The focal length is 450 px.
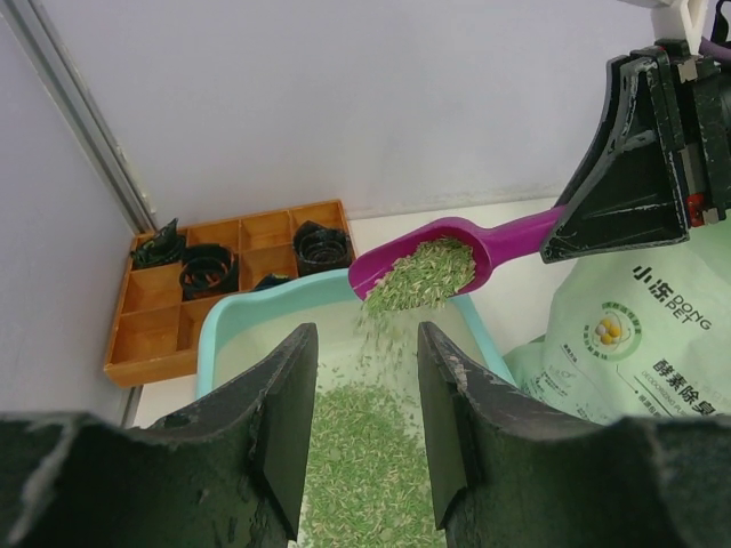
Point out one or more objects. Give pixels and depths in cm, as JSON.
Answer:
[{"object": "magenta scoop", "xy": [457, 254], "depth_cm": 32.5}]

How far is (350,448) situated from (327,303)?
17.0 cm

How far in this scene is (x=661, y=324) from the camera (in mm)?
346

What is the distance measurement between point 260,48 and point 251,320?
0.353 meters

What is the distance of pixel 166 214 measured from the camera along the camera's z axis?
2.457ft

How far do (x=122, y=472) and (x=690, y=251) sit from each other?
0.400 metres

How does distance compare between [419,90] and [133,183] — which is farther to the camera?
[133,183]

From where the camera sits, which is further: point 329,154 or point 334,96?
point 329,154

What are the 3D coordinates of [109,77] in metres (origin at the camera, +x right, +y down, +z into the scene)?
(-0.347, -0.259, 0.581)

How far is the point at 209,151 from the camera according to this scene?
0.674m

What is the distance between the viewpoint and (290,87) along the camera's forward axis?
0.618 metres

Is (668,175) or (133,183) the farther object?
(133,183)

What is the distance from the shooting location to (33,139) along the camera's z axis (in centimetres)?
51.2

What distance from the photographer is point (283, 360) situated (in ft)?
0.351

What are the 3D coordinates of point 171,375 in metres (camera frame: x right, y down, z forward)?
(-0.269, 0.136, 0.594)

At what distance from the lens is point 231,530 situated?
0.209 feet

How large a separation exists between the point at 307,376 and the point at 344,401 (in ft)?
1.479

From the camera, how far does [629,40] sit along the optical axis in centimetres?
61.8
